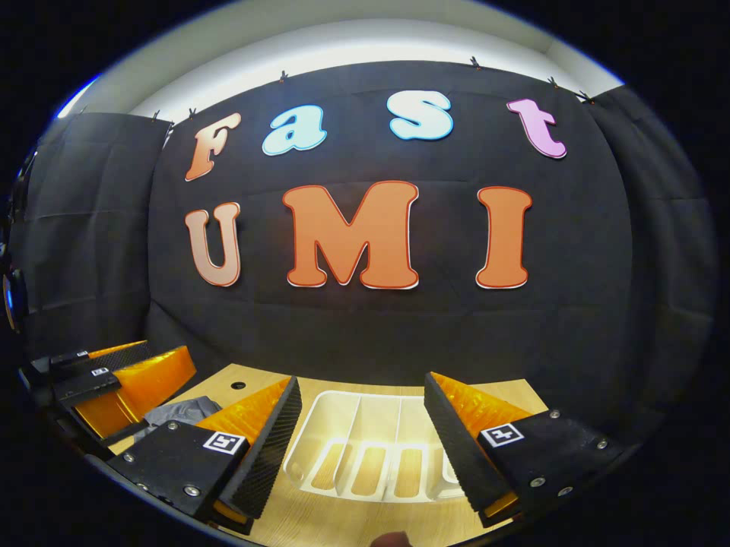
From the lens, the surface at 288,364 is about 27.8 in away.
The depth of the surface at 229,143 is 24.2 in.
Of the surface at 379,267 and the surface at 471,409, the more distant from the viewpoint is the surface at 379,267.
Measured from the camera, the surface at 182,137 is 24.6 in away.
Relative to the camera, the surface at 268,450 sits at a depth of 2.8 in.
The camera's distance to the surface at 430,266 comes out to 21.4 in.
